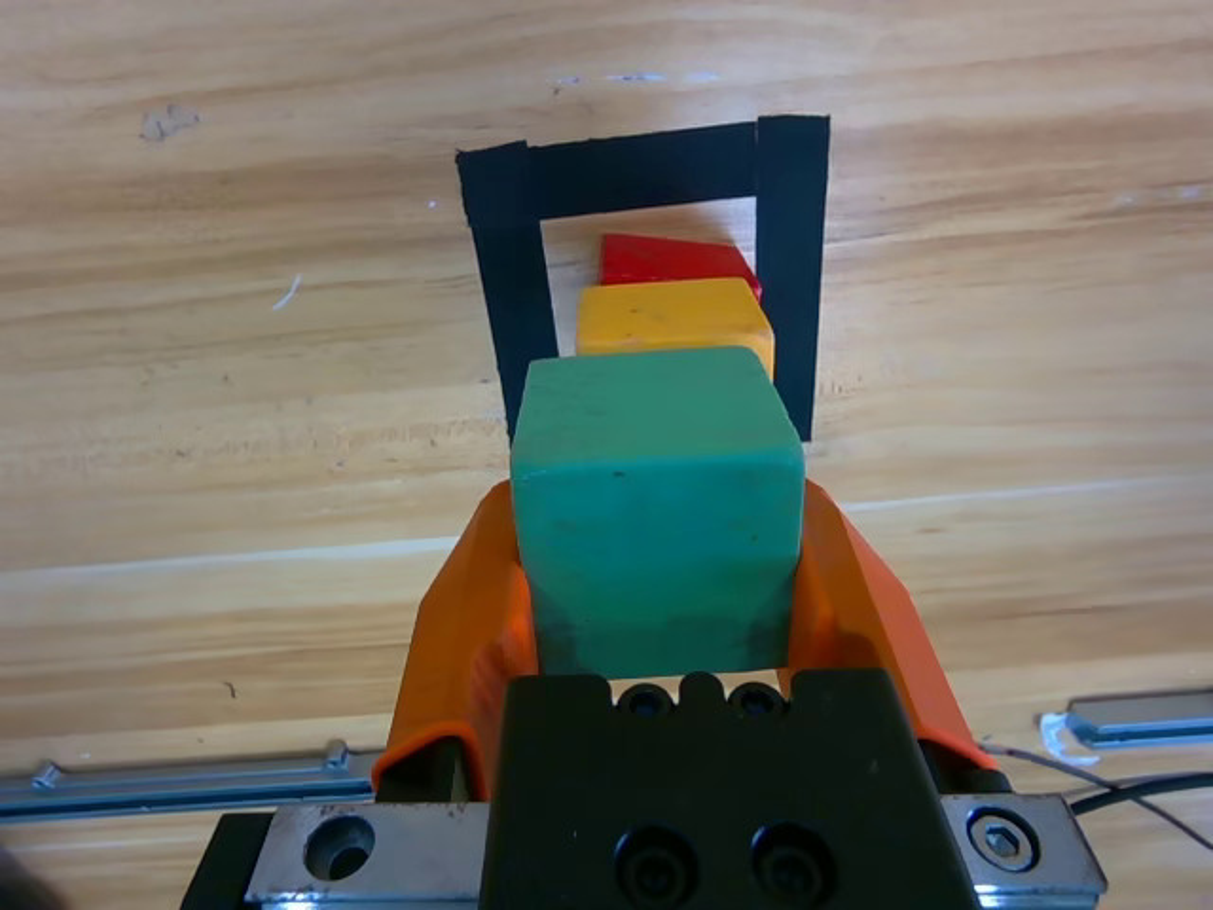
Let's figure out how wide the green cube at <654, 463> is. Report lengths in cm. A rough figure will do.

4 cm

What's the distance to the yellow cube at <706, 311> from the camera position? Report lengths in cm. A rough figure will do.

16 cm.

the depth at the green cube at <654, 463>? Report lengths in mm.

Around 105 mm.

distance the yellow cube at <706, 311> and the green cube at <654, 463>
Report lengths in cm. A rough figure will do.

Looks like 7 cm.

